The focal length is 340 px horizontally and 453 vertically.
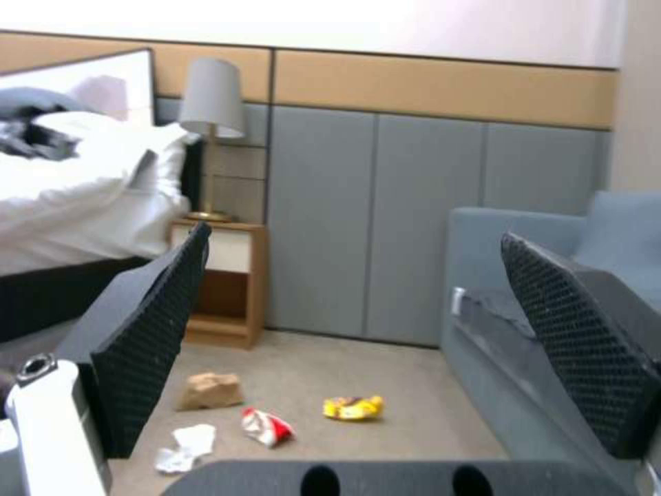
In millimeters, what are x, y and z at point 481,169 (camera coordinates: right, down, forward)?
(799, -314, 1794)

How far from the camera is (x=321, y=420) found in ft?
3.532

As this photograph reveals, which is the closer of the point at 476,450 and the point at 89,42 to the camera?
the point at 476,450

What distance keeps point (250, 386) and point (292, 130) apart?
40.47 inches

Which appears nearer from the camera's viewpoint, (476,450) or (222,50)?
(476,450)

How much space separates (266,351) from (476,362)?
0.904 m

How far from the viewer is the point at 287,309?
1867 mm

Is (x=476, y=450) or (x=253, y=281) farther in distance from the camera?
(x=253, y=281)

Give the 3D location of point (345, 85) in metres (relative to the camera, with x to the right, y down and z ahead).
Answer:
(0.070, -0.647, 1.793)

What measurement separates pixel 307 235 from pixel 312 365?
0.566 m

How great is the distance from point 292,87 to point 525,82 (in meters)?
1.236

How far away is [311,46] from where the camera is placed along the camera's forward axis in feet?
5.931

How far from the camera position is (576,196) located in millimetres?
1785

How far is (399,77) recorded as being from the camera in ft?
5.857

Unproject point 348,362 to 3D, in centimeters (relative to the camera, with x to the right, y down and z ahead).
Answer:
(7.7, 39.9, 155.5)

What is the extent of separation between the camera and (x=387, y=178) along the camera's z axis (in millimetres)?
1809

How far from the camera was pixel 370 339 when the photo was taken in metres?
1.863

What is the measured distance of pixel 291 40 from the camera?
1.811 m

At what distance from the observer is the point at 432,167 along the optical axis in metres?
1.800

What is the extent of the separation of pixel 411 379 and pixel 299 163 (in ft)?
3.263

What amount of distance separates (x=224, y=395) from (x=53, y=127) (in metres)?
0.888
